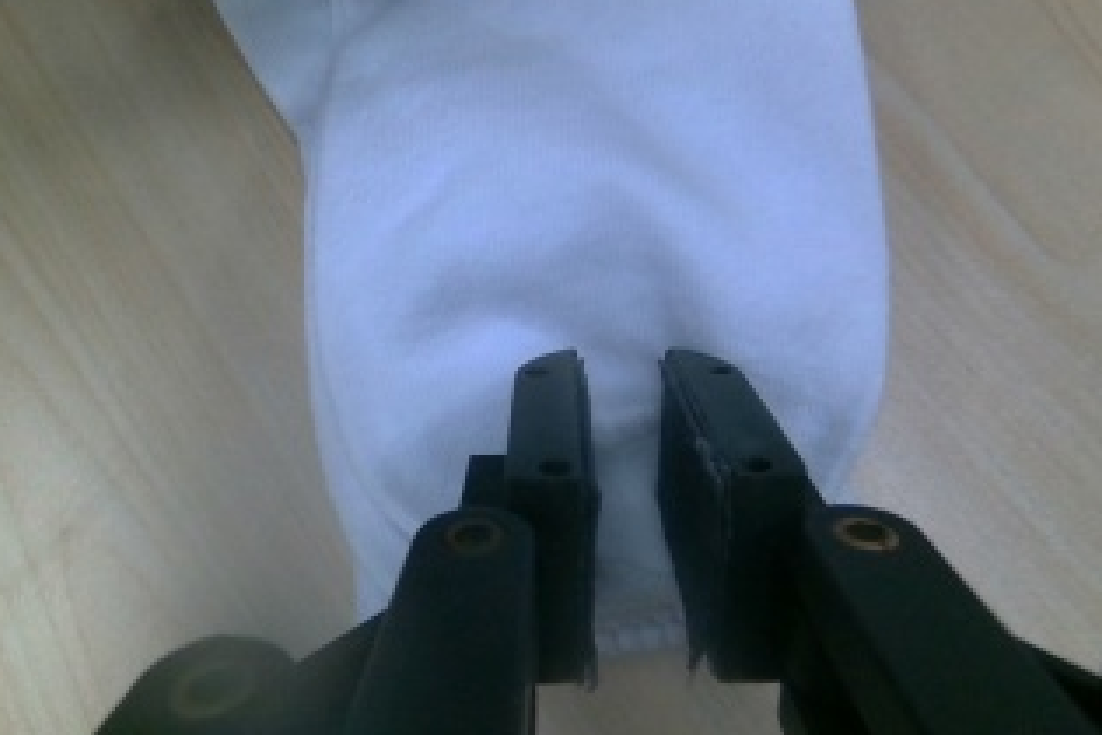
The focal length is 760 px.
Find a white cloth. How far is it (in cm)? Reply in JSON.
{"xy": [578, 117], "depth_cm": 11.1}
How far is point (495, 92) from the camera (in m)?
0.113
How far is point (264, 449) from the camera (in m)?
0.130
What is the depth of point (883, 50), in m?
0.131
